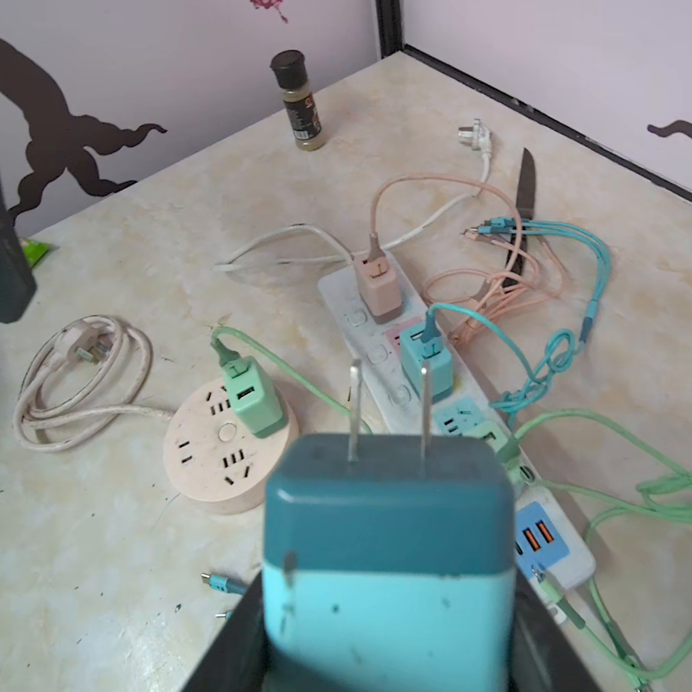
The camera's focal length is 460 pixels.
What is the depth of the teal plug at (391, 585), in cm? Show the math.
Physical size ≈ 4.1 cm
Opposite edges: (262, 585), (513, 585)
Size in the image = 513 − 262 = 251 px
Depth = focal length × physical size ÷ size in the image = 460 × 4.1 ÷ 251 = 7.5 cm
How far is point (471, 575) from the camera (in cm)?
7.3
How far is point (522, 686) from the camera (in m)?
0.077
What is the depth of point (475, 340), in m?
0.417
